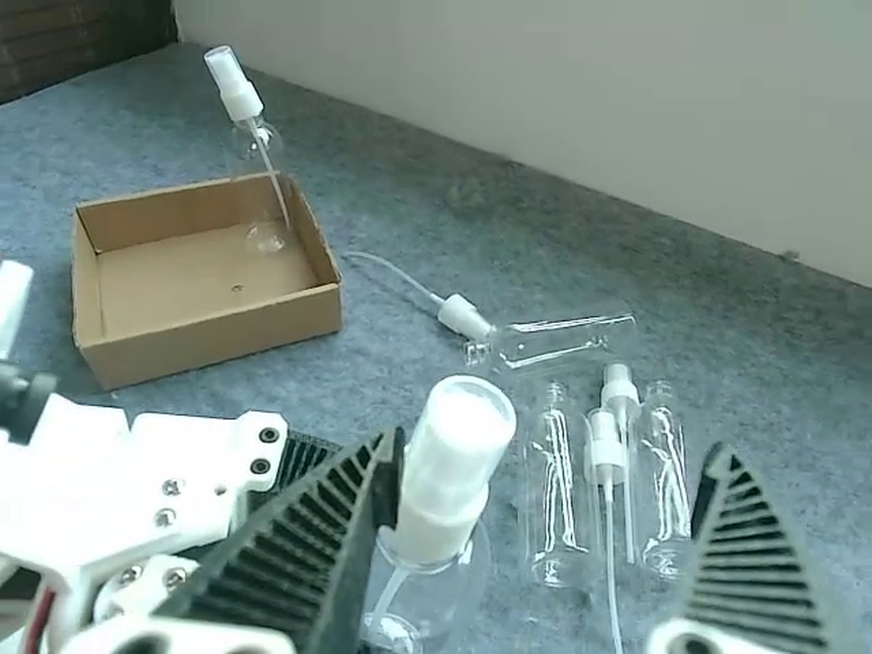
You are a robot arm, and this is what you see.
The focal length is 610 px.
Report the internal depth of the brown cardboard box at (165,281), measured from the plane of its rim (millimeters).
approximately 41 mm

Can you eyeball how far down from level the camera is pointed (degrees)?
approximately 46°

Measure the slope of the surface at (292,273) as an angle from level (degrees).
approximately 0°

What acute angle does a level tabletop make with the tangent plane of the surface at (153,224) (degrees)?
approximately 89°

